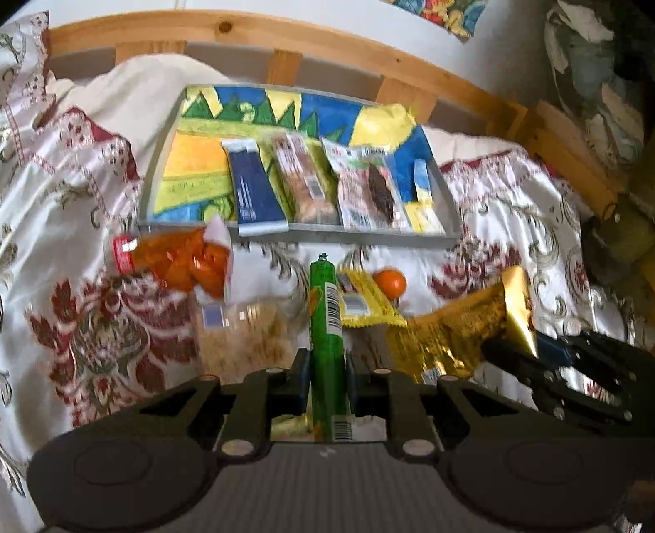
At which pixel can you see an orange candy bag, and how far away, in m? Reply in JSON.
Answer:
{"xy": [181, 261], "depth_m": 0.223}

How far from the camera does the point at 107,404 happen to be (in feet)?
0.495

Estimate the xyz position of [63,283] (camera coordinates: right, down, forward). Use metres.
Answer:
(-0.214, 0.009, 0.181)

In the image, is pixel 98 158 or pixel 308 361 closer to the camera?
pixel 308 361

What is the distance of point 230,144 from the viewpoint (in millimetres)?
345

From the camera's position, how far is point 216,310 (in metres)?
0.218

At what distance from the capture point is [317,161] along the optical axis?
36.2 centimetres

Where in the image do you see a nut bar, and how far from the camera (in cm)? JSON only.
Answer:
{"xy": [306, 182], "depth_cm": 30.7}

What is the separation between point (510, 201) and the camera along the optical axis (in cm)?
41.1

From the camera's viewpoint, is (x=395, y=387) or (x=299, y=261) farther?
(x=299, y=261)

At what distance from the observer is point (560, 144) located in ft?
1.524

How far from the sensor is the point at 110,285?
20.9 centimetres

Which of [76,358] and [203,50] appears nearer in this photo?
[76,358]

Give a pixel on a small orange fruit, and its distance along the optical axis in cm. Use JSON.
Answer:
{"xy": [391, 282], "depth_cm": 28.5}

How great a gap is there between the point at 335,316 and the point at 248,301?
10.0 cm

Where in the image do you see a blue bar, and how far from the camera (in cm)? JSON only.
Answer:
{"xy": [254, 190], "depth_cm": 28.7}

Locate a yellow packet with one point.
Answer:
(368, 303)

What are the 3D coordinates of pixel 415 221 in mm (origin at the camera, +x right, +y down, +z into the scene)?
(107, -55, 363)

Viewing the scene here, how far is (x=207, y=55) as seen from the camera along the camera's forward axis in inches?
14.25

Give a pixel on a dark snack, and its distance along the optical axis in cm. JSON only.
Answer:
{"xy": [368, 190], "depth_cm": 35.5}

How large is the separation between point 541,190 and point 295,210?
37.5 centimetres

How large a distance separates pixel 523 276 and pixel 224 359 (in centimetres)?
20.8

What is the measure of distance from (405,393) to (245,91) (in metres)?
0.431
